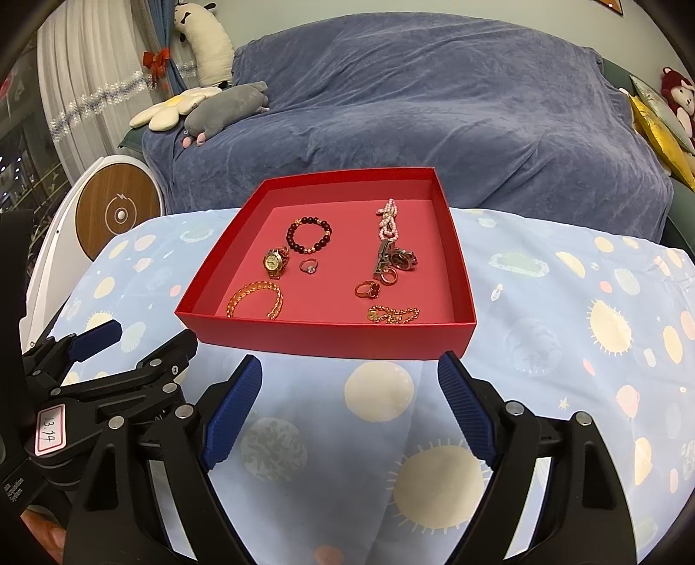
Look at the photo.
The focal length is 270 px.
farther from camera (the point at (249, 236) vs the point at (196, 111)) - The point at (196, 111)
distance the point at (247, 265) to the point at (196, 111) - 1062 millimetres
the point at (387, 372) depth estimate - 193 millimetres
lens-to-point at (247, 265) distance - 303 millimetres
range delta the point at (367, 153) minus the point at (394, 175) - 390 millimetres
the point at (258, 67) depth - 1067 millimetres
